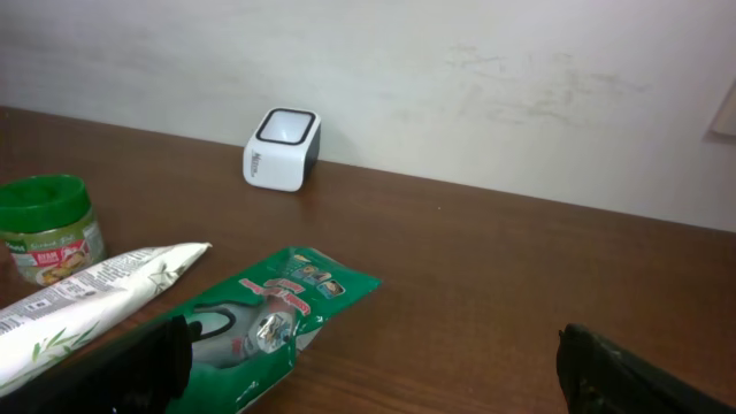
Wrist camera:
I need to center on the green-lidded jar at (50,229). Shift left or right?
left
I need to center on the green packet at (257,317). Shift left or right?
left
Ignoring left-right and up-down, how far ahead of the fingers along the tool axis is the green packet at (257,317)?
15.5 centimetres
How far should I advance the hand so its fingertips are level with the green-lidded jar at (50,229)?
20.1 centimetres
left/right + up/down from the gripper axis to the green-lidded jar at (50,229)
26.6 centimetres left, 7.6 centimetres down
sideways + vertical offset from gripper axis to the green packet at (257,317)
8.5 centimetres left, 12.9 centimetres down
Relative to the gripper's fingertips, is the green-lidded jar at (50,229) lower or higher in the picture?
higher
